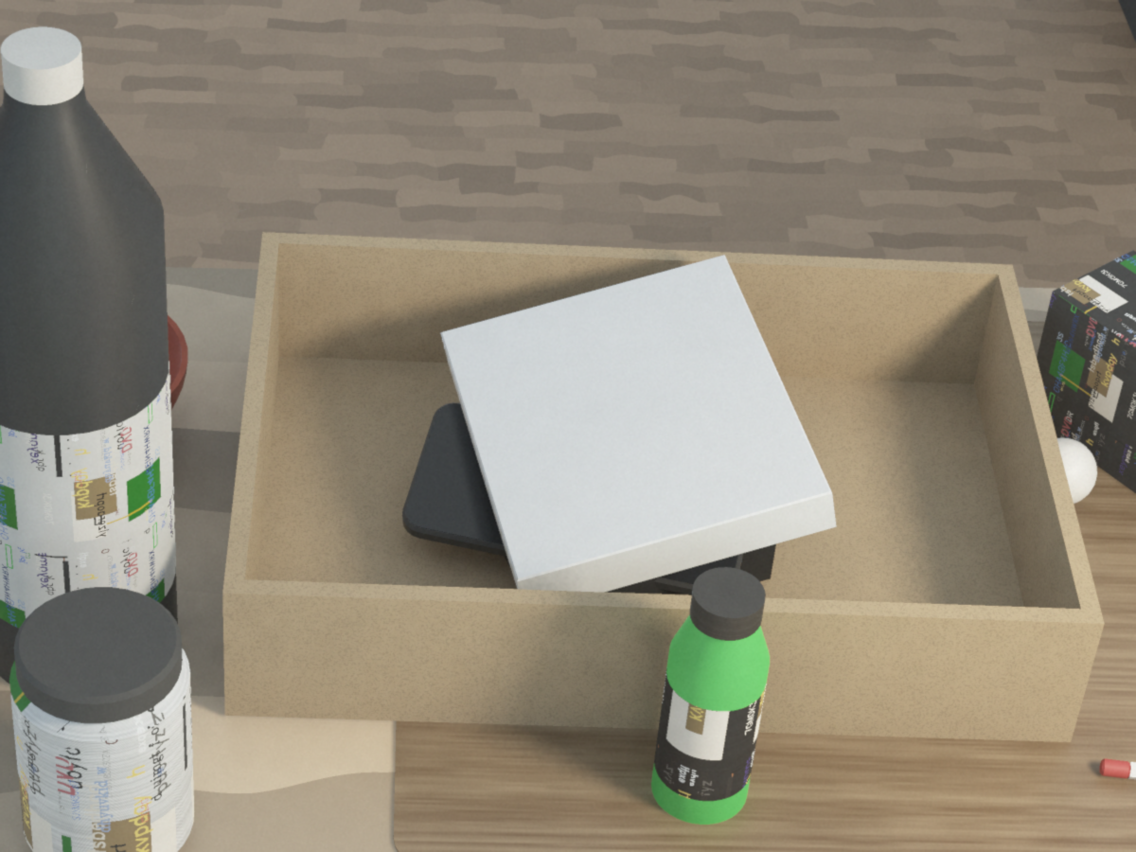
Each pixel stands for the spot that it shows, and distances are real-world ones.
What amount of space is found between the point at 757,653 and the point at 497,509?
0.528 feet

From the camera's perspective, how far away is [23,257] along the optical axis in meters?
1.012

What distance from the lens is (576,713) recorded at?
1.166 metres

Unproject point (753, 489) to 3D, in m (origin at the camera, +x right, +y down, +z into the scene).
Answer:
(0.082, 0.028, 1.169)

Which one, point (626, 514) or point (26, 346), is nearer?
point (26, 346)

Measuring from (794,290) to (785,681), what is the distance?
254 mm

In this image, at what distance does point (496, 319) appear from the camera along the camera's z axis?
1.281 meters

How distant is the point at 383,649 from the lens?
1.138 meters

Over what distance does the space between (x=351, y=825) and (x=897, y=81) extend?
2061 mm

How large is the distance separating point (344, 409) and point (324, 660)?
8.39 inches

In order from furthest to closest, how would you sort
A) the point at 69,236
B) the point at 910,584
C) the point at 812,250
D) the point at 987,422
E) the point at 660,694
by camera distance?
the point at 812,250
the point at 987,422
the point at 910,584
the point at 660,694
the point at 69,236

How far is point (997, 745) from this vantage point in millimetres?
1181

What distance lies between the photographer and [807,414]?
53.03 inches

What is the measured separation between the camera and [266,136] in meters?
2.865

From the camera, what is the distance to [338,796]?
1132mm

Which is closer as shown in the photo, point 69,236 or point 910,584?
point 69,236

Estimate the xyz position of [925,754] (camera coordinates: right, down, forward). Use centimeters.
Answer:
(16.0, 14.7, 117.4)

